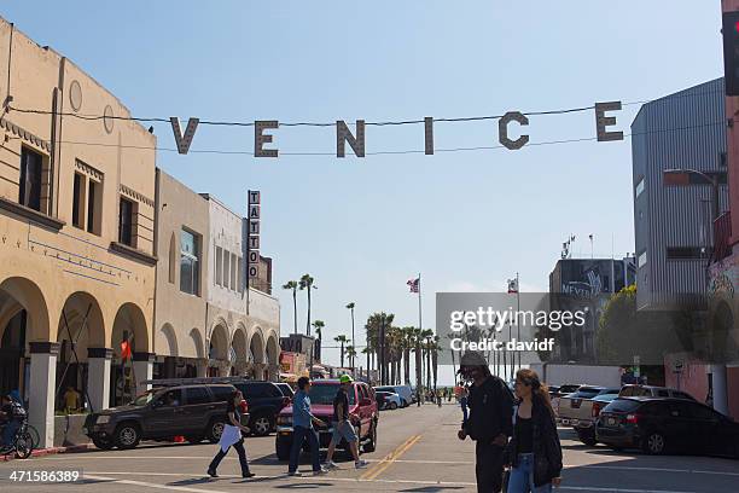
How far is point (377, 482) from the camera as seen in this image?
16047 millimetres

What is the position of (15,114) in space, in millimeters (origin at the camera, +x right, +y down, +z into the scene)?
(-9178, -3424, 25516)

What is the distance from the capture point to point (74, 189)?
2958 centimetres

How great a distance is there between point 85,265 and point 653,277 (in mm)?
30716

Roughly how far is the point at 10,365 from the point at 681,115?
34.3 meters

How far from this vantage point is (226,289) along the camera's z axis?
46438 mm

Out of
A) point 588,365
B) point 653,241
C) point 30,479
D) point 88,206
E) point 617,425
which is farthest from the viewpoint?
point 588,365

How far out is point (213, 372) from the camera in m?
46.0

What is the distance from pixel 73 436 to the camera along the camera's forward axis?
27641 mm

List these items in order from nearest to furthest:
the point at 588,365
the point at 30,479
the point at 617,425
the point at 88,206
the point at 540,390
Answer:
the point at 540,390 < the point at 30,479 < the point at 617,425 < the point at 88,206 < the point at 588,365

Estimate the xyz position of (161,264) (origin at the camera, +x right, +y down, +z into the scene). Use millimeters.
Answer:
(-7822, 657, 37000)

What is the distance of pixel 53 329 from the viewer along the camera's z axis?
27.0m

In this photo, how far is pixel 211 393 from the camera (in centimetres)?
2869

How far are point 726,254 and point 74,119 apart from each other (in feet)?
69.1

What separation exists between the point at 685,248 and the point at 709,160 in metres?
4.85

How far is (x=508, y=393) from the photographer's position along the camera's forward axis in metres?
10.8

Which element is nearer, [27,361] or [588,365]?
[27,361]

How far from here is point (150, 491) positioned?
14.5 m

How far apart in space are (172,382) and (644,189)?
97.6 ft

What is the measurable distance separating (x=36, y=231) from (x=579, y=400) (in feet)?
53.6

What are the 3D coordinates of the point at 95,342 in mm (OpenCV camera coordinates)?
(-8496, 2982, 30609)

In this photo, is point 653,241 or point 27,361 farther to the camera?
point 653,241

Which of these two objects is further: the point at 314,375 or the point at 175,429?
the point at 314,375
